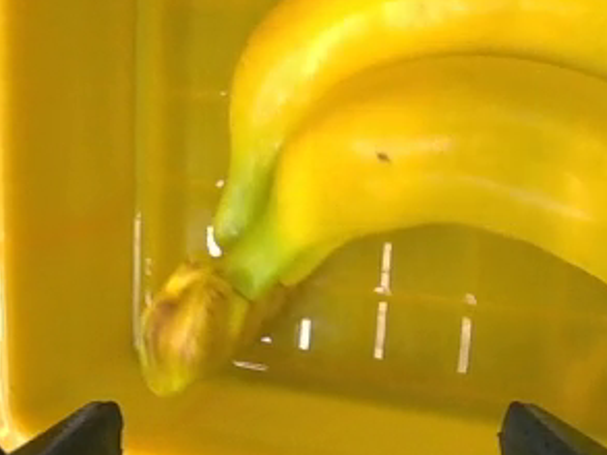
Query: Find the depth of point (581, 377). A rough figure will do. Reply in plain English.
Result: The distance between the camera and point (581, 377) comes out to 23 cm.
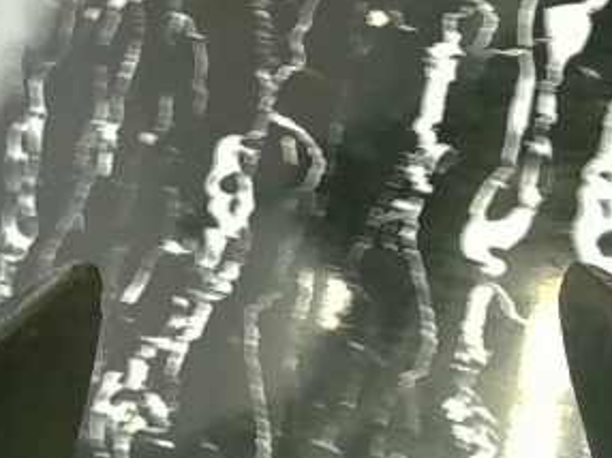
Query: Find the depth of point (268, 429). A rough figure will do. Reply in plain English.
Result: The distance between the camera and point (268, 429) comes out to 34 cm.
